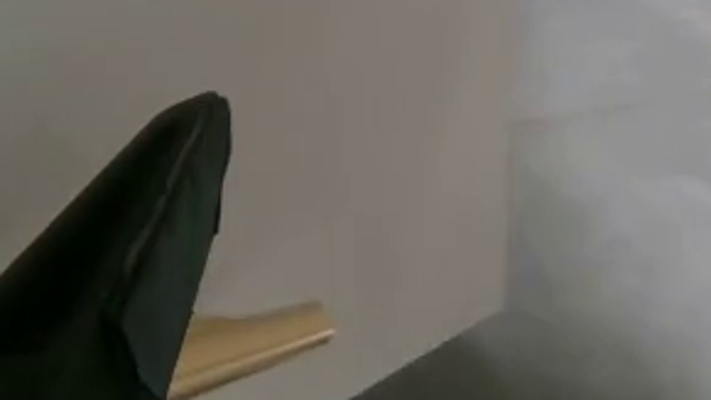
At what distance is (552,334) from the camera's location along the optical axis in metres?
0.74

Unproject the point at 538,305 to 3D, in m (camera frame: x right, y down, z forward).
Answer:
(0.171, 0.098, 0.742)

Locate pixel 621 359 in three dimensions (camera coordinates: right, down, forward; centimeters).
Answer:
(24.1, 14.5, 71.4)

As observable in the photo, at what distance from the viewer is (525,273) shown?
2.460 feet

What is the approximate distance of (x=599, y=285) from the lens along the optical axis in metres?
0.72

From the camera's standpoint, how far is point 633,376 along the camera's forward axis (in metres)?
0.71

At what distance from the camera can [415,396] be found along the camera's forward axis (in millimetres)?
782

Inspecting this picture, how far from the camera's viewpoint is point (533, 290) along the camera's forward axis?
0.74 metres

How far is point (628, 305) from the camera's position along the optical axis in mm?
714

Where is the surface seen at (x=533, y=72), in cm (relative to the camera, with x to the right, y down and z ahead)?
(17.1, -12.3, 75.4)

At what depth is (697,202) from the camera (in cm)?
69.6

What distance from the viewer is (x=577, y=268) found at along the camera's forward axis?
730mm
